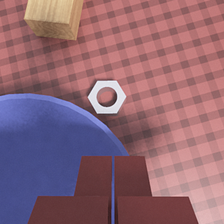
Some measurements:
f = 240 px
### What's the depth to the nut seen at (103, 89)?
The depth is 188 millimeters.

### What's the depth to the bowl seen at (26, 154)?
The depth is 185 millimeters.

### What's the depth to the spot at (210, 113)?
The depth is 189 millimeters.

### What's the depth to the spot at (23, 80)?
The depth is 203 millimeters.

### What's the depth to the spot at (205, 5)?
The depth is 206 millimeters.

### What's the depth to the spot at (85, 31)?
The depth is 208 millimeters.

